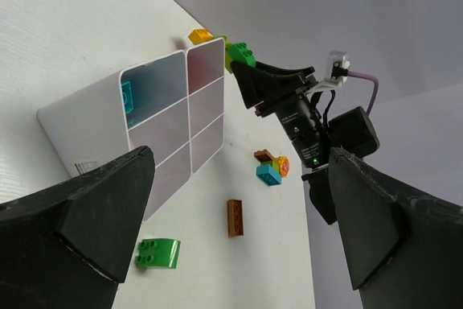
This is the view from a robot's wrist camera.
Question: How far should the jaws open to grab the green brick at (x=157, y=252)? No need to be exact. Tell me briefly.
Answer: Side to side, the width of the green brick at (x=157, y=252) is about 3 cm.

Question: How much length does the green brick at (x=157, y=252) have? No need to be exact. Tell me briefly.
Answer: The overall length of the green brick at (x=157, y=252) works out to 5 cm.

